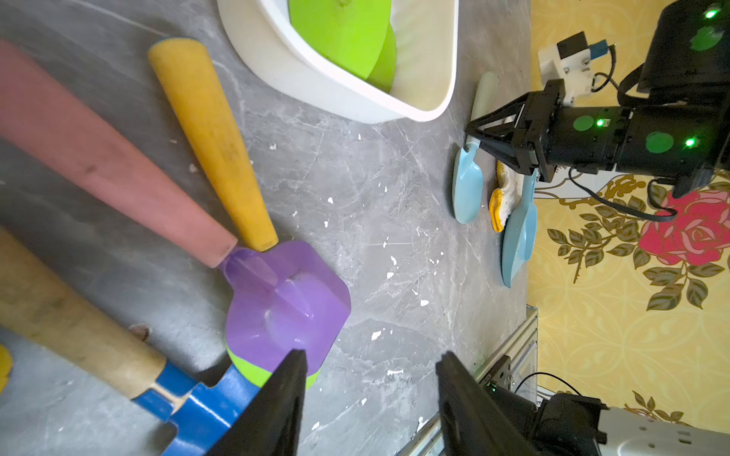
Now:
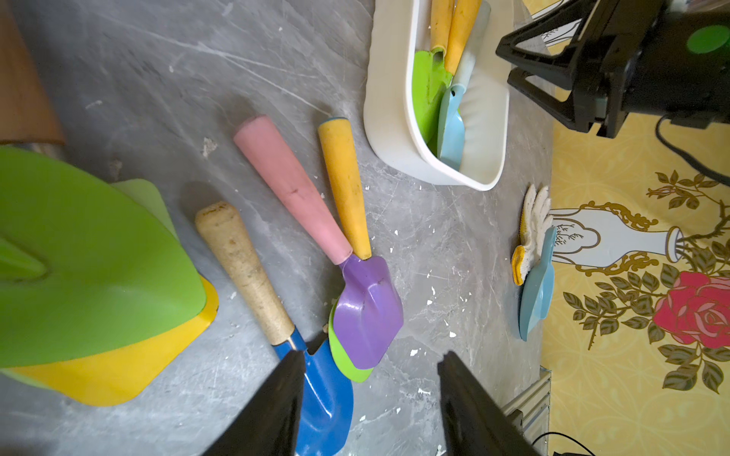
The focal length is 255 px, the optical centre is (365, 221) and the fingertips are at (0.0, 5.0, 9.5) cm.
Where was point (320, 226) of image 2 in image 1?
[163, 219]
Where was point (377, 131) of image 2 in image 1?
[260, 59]
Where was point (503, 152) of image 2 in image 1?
[453, 59]
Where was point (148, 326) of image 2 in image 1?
out of view
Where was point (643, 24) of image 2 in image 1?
out of view
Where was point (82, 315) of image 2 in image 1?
out of view
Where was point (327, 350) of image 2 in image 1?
[237, 373]
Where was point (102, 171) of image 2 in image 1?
out of view
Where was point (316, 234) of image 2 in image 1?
[162, 231]
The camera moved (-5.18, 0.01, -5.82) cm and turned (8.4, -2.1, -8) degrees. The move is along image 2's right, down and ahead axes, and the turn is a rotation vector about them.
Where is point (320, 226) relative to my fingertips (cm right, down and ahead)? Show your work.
Match in image 1: (163, 219)
Lens distortion: small
Corrected for the turn = (163, 219) rotated by (-8.4, 2.1, 8) degrees = (177, 229)
Disparity in x = 177 - 320 = -143 px
Pixels from centre = 177 - 365 = -188 px
Depth = (focal length × move right - pixels from centre × move ahead) / disparity = (255 × (-5.18) - (-188) × (-5.82)) / (-143) = (-1320.9 - 1094.16) / (-143) = -2415.06 / (-143) = 16.9 cm
Right of the camera = (x - centre x) × depth / focal length = (320 - 365) × 16.9 / 255 = -3.0 cm
Down from the camera = (y - centre y) × depth / focal length = (226 - 221) × 16.9 / 255 = 0.3 cm
From the fingertips = (right, down, depth) - fingertips = (-3.0, 0.3, 16.9) - (0.0, 5.0, 9.5) = (-3.0, -4.7, 7.4) cm
Would the fingertips close on that exact spot? no
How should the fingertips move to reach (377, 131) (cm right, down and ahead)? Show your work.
Match in image 1: (260, 59)
Lens distortion: small
Corrected for the turn = (260, 59) rotated by (-8.4, 2.1, 8) degrees = (297, 98)
Disparity in x = 297 - 377 = -80 px
Pixels from centre = 297 - 365 = -68 px
Depth = (focal length × move right - pixels from centre × move ahead) / disparity = (255 × (-5.18) - (-68) × (-5.82)) / (-80) = (-1320.9 - 395.76) / (-80) = -1716.66 / (-80) = 21.5 cm
Right of the camera ≈ 1.0 cm
Down from the camera ≈ -7.1 cm
From the fingertips = (right, down, depth) - fingertips = (1.0, -7.1, 21.5) - (0.0, 5.0, 9.5) = (1.0, -12.1, 12.0) cm
Would the fingertips close on that exact spot? no
